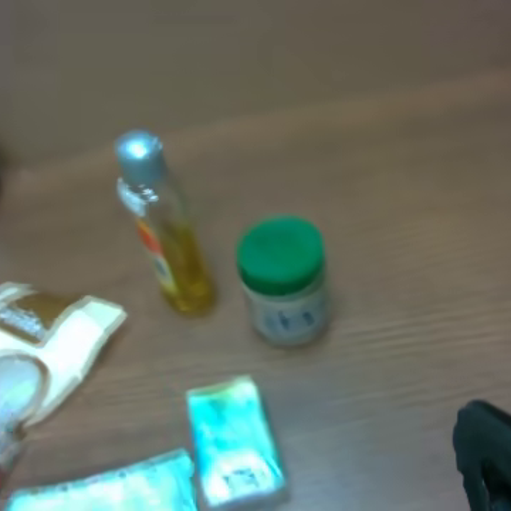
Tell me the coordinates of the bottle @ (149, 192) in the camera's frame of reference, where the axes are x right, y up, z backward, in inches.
(-2.4, 1.7, -12.9)
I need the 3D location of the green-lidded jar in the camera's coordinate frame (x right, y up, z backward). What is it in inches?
(1.2, 0.1, -13.4)
